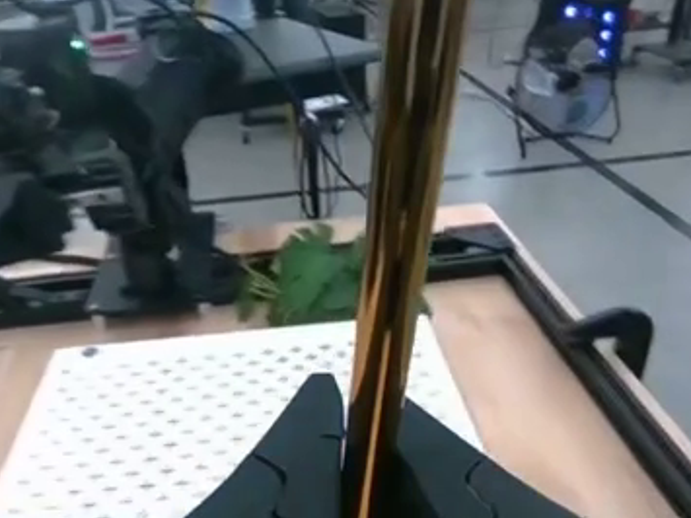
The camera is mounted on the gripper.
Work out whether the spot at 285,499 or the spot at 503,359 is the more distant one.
the spot at 503,359
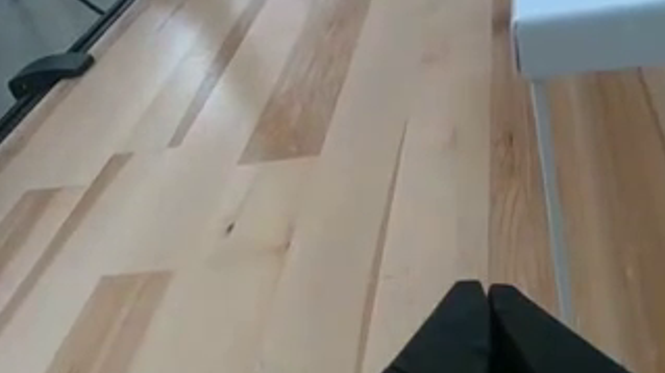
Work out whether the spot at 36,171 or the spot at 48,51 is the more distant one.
the spot at 48,51
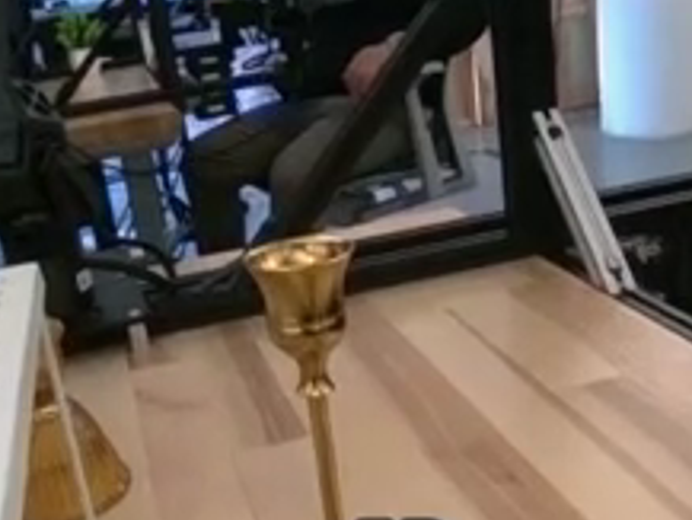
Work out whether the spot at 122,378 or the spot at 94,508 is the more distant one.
the spot at 122,378
